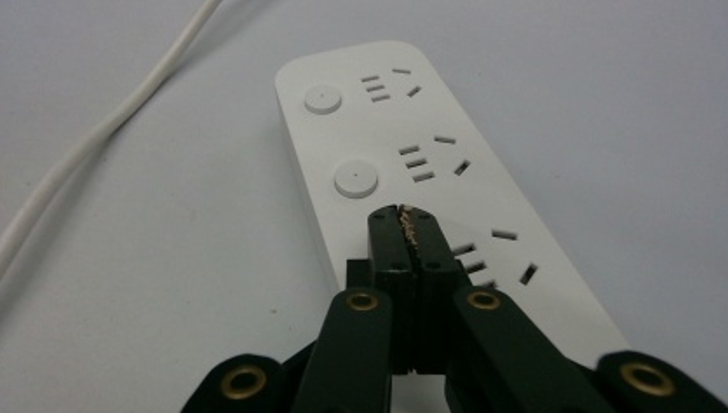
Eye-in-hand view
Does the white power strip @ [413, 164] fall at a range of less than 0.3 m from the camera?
Yes
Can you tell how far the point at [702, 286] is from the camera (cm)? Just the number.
13.9
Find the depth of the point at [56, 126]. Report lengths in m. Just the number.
0.184
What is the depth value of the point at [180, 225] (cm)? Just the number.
15.4
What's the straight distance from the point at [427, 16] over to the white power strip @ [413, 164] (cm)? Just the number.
14.7
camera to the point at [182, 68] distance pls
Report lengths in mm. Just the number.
208
